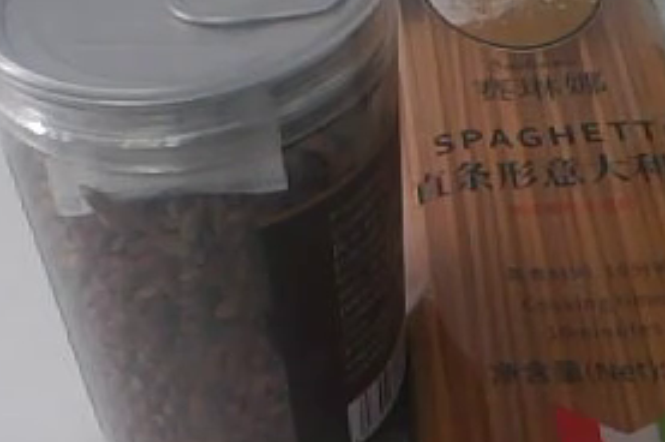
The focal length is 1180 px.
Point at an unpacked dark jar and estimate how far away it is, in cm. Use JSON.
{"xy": [193, 202], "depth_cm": 19.0}
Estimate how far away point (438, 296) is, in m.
0.269
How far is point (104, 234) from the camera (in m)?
0.199
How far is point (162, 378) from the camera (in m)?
0.226
